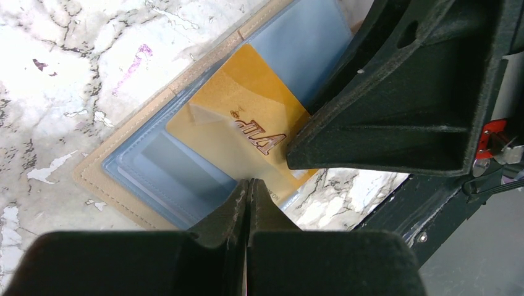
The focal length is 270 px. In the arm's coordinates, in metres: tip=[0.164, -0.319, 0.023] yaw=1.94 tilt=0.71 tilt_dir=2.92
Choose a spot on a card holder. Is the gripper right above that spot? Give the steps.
Card holder: at (175, 181)
Going straight down, the gripper lands at: (242, 176)
Gap right in the image ≈ -0.039 m
Gap up in the image ≈ 0.008 m
Image right, in the arm's axes = (cos(yaw), sin(yaw)) = (cos(1.94), sin(1.94)) = (-0.361, 0.933)
Image up, in the arm's axes = (-sin(yaw), cos(yaw)) = (-0.933, -0.361)
Move = gap right × image right + gap up × image up = -0.039 × (-0.361, 0.933) + 0.008 × (-0.933, -0.361) = (0.007, -0.039) m
Goal = tip + move = (0.164, -0.319) + (0.007, -0.039) = (0.171, -0.358) m
Distance to move = √(0.007² + (-0.039)²) = 0.040 m
Lined up (within 0.02 m)? 0.040 ≥ 0.02, so no
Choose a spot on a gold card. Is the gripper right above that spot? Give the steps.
Gold card: at (243, 116)
Going straight down, the gripper lands at: (242, 176)
Gap right in the image ≈ -0.004 m
Gap up in the image ≈ 0.039 m
Image right, in the arm's axes = (cos(yaw), sin(yaw)) = (cos(1.94), sin(1.94)) = (-0.361, 0.933)
Image up, in the arm's axes = (-sin(yaw), cos(yaw)) = (-0.933, -0.361)
Move = gap right × image right + gap up × image up = -0.004 × (-0.361, 0.933) + 0.039 × (-0.933, -0.361) = (-0.035, -0.018) m
Goal = tip + move = (0.164, -0.319) + (-0.035, -0.018) = (0.129, -0.337) m
Distance to move = √((-0.035)² + (-0.018)²) = 0.039 m
Lined up (within 0.02 m)? 0.039 ≥ 0.02, so no
